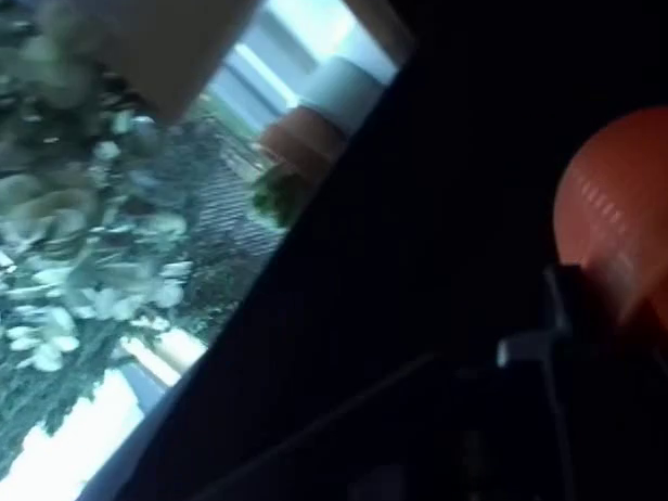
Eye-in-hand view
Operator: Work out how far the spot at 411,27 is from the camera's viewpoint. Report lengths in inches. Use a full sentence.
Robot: Along the camera's viewing axis, the spot at 411,27 is 16.3 in out.
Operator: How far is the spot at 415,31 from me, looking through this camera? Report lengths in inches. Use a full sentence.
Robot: The spot at 415,31 lies at roughly 16.3 in from the camera.
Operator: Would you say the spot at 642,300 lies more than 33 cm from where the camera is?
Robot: no
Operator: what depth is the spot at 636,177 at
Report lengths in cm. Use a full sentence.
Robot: From the lens, the spot at 636,177 is about 15.5 cm away.
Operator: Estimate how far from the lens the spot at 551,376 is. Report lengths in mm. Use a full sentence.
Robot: The spot at 551,376 sits 117 mm from the camera.
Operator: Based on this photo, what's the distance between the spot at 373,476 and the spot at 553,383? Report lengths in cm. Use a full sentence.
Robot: The actual distance between the spot at 373,476 and the spot at 553,383 is close to 3.3 cm.
